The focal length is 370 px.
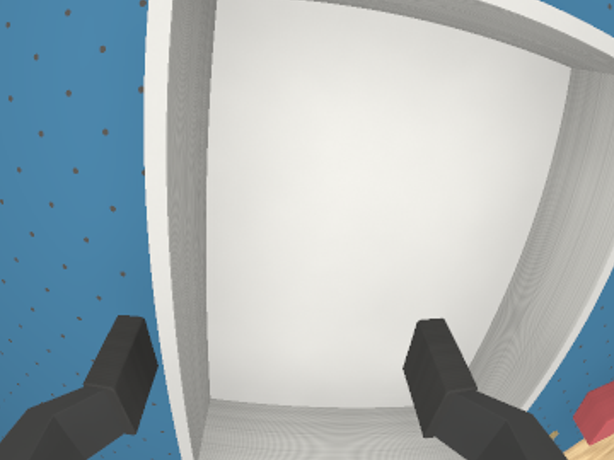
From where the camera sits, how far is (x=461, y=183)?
0.374 ft

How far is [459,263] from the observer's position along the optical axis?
12.8 centimetres

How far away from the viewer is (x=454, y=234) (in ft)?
0.40

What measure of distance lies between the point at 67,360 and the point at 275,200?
13.8cm

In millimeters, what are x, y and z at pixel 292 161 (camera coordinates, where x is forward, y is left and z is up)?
(108, 4, 21)

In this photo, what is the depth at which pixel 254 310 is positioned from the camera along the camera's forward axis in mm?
133

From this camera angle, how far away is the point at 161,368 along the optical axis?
0.494 ft

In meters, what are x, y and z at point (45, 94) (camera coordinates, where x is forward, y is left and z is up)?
(0.095, 0.087, 0.045)

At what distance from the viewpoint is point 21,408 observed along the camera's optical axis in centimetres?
17.3

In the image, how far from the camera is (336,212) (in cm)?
11.7

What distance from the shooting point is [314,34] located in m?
0.09

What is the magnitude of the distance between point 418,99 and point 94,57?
10.1 centimetres
